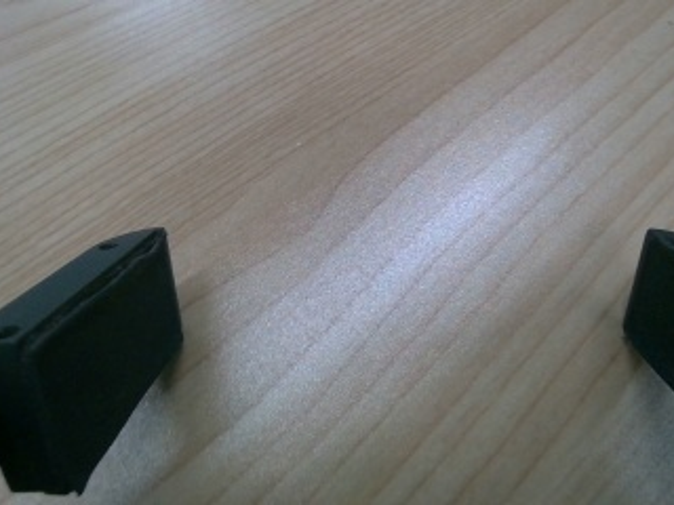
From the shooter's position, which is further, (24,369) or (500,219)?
(500,219)

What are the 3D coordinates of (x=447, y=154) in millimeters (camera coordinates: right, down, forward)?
(28, -24, 112)

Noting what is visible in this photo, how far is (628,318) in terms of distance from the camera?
90 mm

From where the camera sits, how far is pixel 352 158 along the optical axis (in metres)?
0.113

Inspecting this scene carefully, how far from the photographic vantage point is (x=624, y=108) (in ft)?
0.374

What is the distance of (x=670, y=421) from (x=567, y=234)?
1.70 inches

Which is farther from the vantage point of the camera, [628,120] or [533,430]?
[628,120]

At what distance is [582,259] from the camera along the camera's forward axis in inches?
3.89

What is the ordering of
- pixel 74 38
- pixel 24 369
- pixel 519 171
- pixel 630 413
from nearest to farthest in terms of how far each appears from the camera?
pixel 24 369 → pixel 630 413 → pixel 519 171 → pixel 74 38

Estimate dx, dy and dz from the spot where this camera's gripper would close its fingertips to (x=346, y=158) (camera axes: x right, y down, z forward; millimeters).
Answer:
(-16, -25, 3)

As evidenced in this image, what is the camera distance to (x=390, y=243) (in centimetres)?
10.4

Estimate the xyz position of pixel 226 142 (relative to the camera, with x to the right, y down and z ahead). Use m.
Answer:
(-0.027, -0.028, 0.117)

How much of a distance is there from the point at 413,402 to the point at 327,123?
0.233 feet

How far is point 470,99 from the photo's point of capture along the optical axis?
11.8 cm

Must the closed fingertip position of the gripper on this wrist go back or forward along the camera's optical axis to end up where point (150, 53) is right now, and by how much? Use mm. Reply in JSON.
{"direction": "forward", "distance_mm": 20}

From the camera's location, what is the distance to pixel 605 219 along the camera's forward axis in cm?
10.2

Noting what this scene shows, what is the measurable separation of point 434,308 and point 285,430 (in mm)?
39

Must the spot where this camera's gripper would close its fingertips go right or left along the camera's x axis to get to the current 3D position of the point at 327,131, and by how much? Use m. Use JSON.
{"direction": "left", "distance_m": 0.021}

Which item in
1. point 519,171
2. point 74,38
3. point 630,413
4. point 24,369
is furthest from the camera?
point 74,38

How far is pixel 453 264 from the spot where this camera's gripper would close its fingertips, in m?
0.012

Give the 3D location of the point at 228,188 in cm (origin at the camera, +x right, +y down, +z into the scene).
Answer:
(-2.6, -1.5, 11.2)

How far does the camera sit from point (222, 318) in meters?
0.099

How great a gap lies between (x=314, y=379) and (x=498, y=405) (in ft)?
0.121

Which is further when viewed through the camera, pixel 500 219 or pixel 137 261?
pixel 500 219

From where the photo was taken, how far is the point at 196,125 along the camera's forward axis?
12.0cm

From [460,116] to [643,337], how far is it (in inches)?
2.63

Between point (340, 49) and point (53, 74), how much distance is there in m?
0.078
